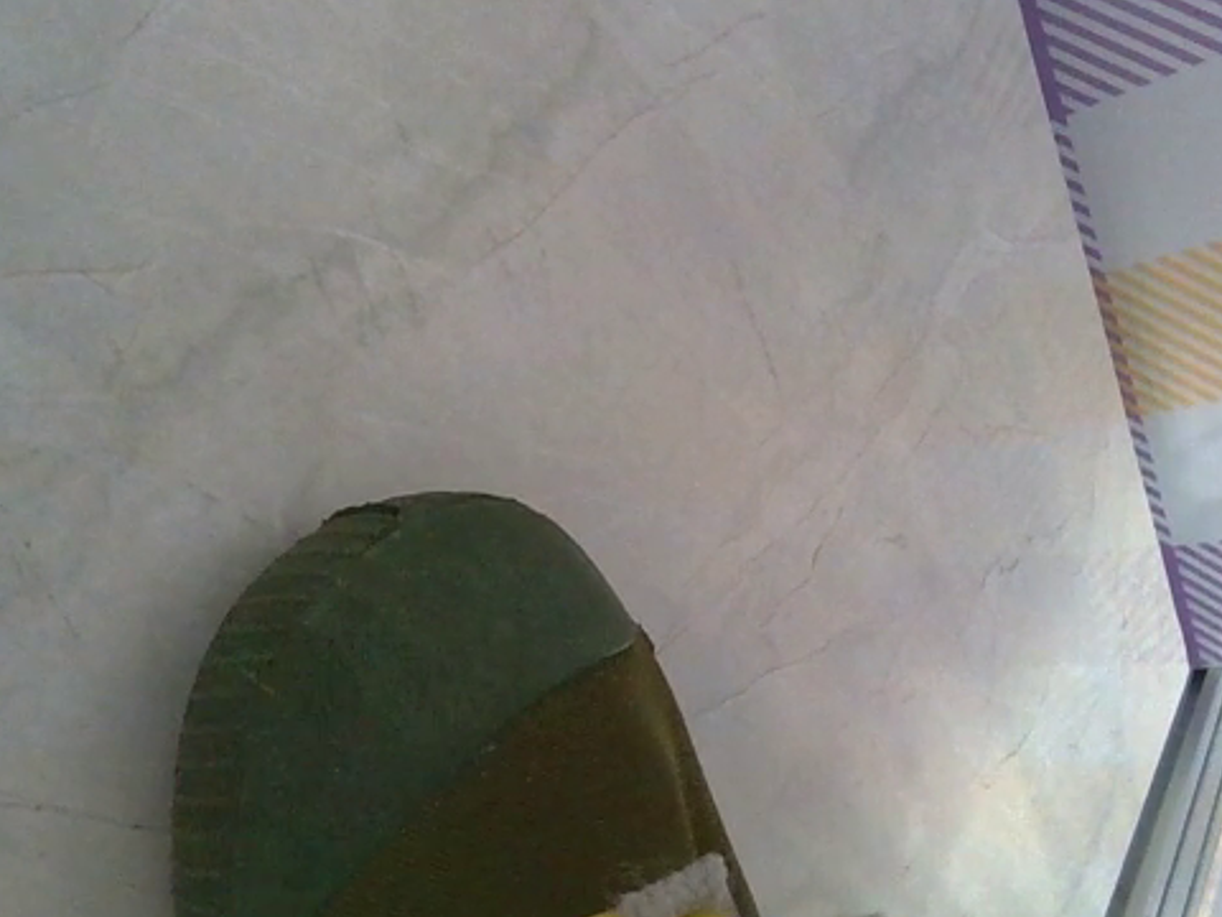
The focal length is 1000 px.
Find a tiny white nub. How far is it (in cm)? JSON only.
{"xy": [668, 892], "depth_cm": 8.9}
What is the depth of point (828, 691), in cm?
29.3
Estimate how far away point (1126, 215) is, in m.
0.542
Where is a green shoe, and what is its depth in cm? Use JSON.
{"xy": [436, 752], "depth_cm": 14.6}
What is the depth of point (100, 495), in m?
0.150
